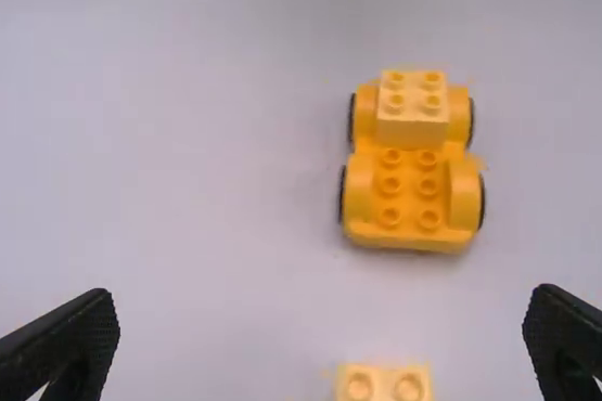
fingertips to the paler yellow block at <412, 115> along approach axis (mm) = 107
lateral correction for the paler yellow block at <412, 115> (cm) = 4 to the right
